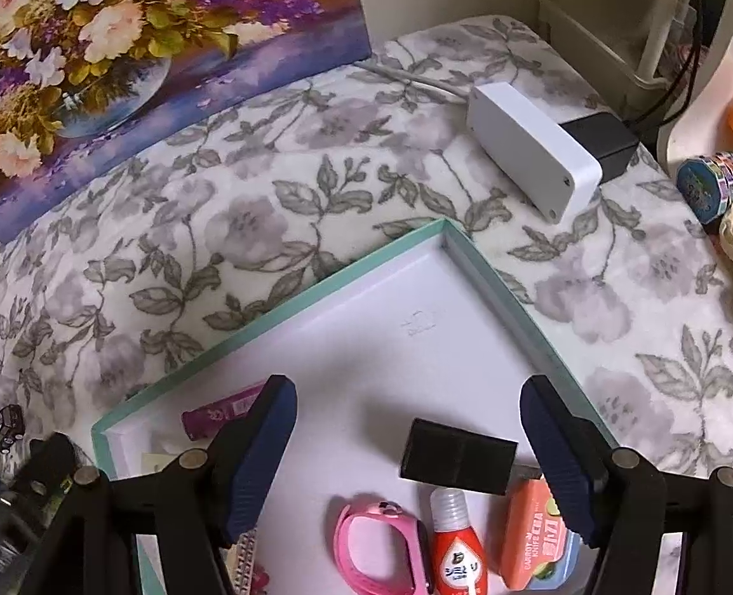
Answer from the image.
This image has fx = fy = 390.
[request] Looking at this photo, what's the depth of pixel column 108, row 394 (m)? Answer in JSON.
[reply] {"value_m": 0.259}
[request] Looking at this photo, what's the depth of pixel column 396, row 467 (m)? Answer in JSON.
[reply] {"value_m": 0.204}
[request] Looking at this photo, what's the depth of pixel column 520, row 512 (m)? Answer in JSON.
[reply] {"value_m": 0.164}
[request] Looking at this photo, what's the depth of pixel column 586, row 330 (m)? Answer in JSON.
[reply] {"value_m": 0.213}
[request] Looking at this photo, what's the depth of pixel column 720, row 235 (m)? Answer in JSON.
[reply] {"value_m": 0.202}
